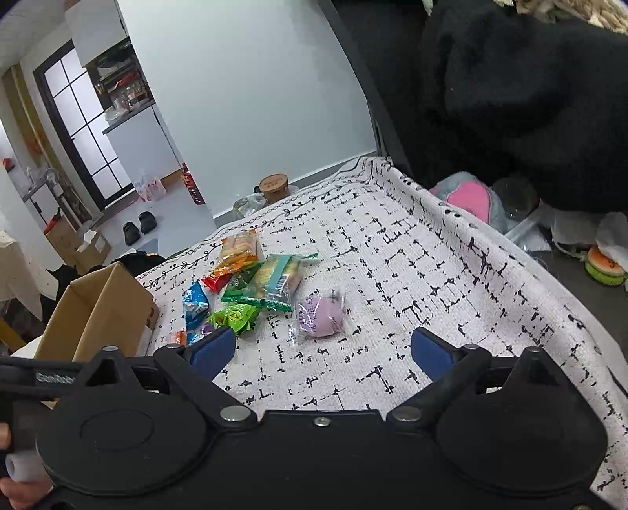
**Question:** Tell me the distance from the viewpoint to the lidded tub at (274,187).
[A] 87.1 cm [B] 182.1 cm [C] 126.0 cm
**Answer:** [C]

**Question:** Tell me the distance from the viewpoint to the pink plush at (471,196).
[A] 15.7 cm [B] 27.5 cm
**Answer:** [B]

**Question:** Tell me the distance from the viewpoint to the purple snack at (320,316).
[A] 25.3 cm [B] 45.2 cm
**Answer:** [A]

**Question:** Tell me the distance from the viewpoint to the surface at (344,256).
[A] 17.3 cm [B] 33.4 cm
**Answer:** [B]

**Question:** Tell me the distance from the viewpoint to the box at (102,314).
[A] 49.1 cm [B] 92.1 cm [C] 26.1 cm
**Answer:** [C]

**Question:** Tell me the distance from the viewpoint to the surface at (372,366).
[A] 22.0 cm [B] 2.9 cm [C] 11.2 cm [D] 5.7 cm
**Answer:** [A]

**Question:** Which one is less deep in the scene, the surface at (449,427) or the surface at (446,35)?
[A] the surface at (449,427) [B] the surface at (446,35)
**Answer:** [A]

